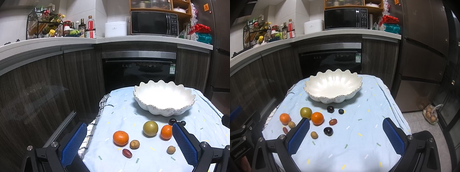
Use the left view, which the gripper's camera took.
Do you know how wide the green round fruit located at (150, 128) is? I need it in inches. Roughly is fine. 2 inches
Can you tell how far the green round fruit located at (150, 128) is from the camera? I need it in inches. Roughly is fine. 11 inches
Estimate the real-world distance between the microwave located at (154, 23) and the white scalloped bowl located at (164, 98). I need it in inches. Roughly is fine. 27 inches
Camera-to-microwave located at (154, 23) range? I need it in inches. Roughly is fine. 29 inches
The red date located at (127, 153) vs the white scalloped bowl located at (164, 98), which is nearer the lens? the red date
